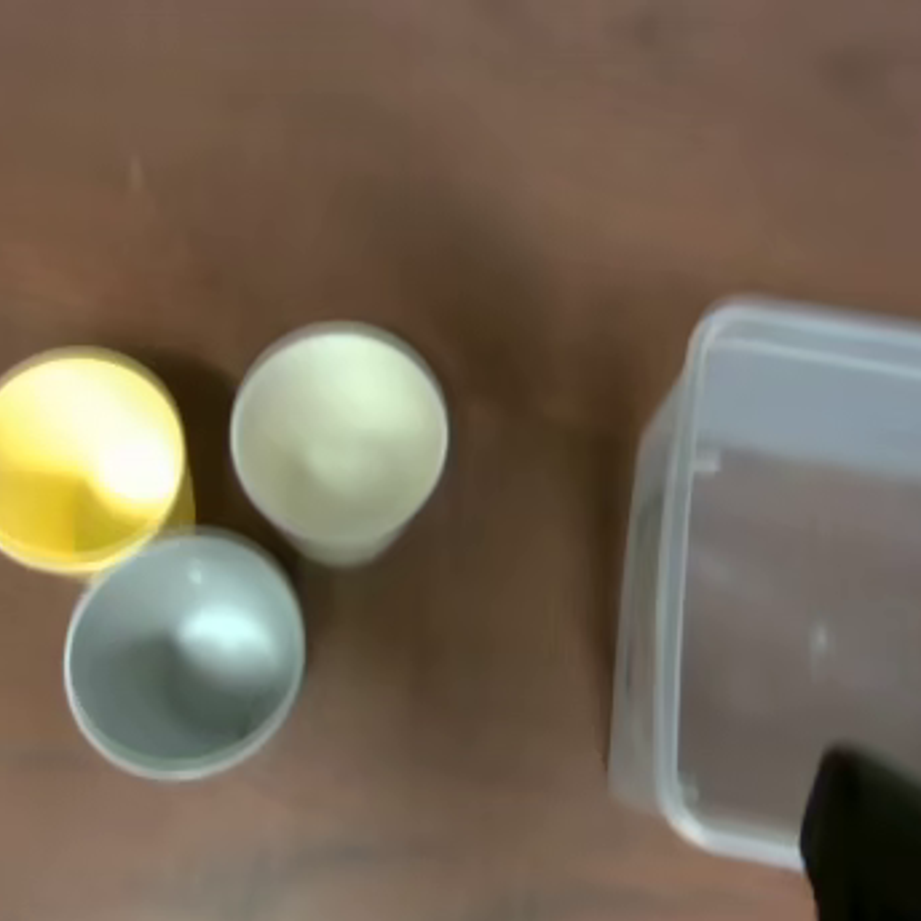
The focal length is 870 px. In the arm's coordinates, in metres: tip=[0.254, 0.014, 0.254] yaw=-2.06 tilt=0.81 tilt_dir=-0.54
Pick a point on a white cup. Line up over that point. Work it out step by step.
White cup: at (338, 424)
Where the gripper would land: (340, 797)
Error right in the image ≈ -0.004 m
Error up in the image ≈ 0.129 m
Image right, in the arm's axes = (cos(yaw), sin(yaw)) = (cos(-2.06), sin(-2.06)) = (-0.470, -0.883)
Image up, in the arm's axes = (-sin(yaw), cos(yaw)) = (0.883, -0.470)
Move = error right × image right + error up × image up = -0.004 × (-0.470, -0.883) + 0.129 × (0.883, -0.470) = (0.116, -0.057) m
New position = tip + move = (0.254, 0.014) + (0.116, -0.057) = (0.370, -0.043) m
Distance to move = √(0.116² + (-0.057)²) = 0.129 m
Lined up before the move (within 0.02 m)? 0.129 ≥ 0.02, so no
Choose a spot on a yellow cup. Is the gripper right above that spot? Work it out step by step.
Yellow cup: at (78, 491)
Where the gripper would land: (340, 797)
Error right in the image ≈ -0.115 m
Error up in the image ≈ 0.123 m
Image right, in the arm's axes = (cos(yaw), sin(yaw)) = (cos(-2.06), sin(-2.06)) = (-0.470, -0.883)
Image up, in the arm's axes = (-sin(yaw), cos(yaw)) = (0.883, -0.470)
Move = error right × image right + error up × image up = -0.115 × (-0.470, -0.883) + 0.123 × (0.883, -0.470) = (0.163, 0.044) m
New position = tip + move = (0.254, 0.014) + (0.163, 0.044) = (0.417, 0.058) m
Distance to move = √(0.163² + 0.044²) = 0.169 m
Lined up (within 0.02 m)? 0.169 ≥ 0.02, so no
